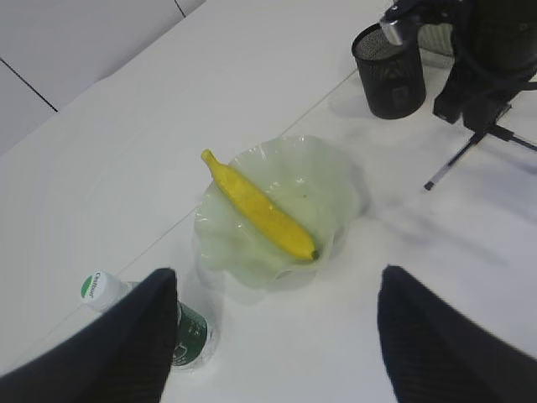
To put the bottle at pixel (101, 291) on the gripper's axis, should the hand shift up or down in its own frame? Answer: Down.
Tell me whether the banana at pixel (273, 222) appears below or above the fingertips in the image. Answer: Above.
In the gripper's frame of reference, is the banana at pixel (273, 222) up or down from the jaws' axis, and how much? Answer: Down: 153 millimetres.
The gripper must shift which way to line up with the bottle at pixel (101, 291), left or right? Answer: Left.
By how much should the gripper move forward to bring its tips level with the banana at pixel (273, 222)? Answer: 367 millimetres.
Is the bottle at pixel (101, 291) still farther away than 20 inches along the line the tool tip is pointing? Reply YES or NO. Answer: NO.
